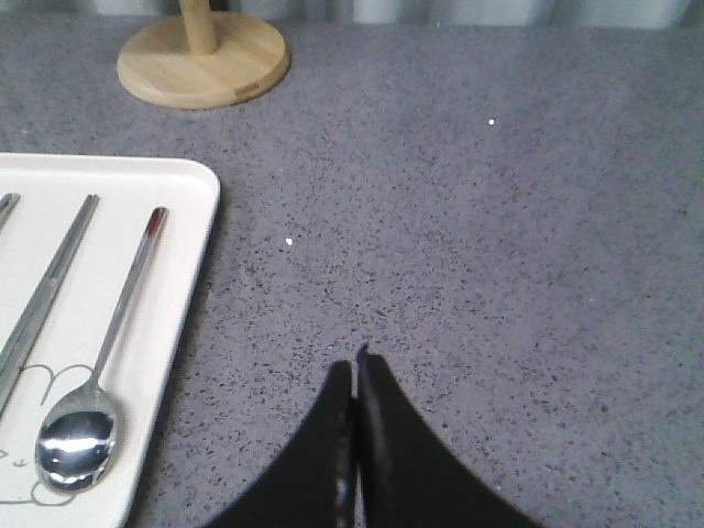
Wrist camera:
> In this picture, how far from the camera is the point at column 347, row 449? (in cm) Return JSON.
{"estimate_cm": 8.3}
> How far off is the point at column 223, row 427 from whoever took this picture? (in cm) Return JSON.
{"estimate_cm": 27.0}
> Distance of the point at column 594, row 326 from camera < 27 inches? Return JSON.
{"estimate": true}
